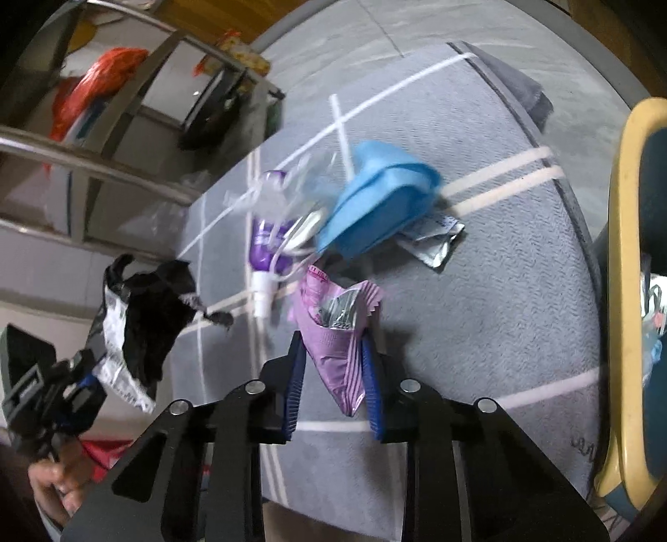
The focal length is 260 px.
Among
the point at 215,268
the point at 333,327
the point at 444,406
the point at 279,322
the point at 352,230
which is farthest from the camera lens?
the point at 215,268

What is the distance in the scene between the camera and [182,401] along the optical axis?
6.5cm

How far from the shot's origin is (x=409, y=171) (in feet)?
0.361

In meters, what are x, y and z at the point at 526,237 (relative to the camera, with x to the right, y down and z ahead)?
(0.103, -0.020, 0.109)

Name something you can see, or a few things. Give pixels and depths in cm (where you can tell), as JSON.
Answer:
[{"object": "blue folded mask", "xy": [375, 204], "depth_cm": 11.4}, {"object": "pink snack wrapper", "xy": [334, 334], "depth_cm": 10.2}, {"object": "rug", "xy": [480, 313], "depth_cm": 12.1}, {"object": "bag", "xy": [142, 317], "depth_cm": 13.9}, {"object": "purple tube", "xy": [264, 248], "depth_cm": 20.0}, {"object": "yellow-rimmed chair", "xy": [625, 292]}]

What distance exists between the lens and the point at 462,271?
13.0 centimetres

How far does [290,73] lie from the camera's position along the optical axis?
29.36 inches

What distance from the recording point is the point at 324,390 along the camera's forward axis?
0.172 meters

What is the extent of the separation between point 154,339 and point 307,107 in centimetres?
71.5

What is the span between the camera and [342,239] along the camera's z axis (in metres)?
0.133

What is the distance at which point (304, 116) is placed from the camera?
0.242 m

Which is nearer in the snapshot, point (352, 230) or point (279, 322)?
point (352, 230)

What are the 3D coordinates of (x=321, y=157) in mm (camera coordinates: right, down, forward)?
(-12, -106, 214)

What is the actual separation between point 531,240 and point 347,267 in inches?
4.76

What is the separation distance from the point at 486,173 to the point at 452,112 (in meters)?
0.057

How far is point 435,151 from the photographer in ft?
0.489

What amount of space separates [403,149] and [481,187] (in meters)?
0.065

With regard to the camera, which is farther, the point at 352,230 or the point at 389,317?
the point at 389,317
